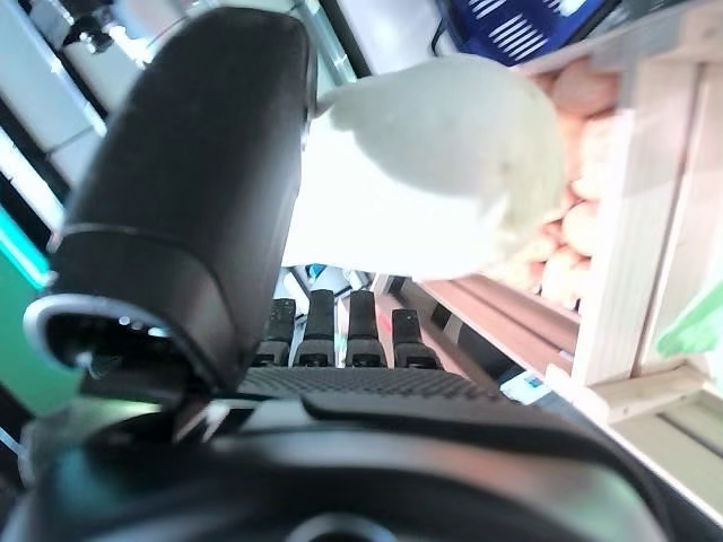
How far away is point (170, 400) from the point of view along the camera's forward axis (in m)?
0.051

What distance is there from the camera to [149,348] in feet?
0.175

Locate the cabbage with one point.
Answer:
(419, 168)
